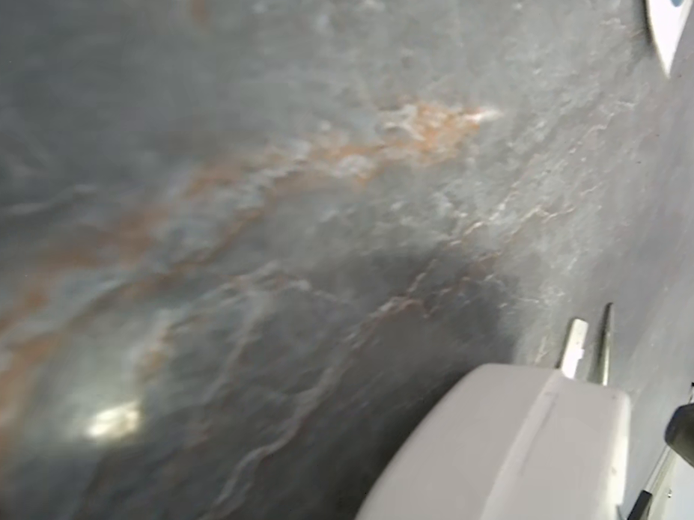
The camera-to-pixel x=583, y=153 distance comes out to 15 centimeters.
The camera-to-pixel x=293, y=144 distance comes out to 8 centimeters.
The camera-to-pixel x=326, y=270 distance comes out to 9 centimeters.
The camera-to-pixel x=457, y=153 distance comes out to 10 centimeters.
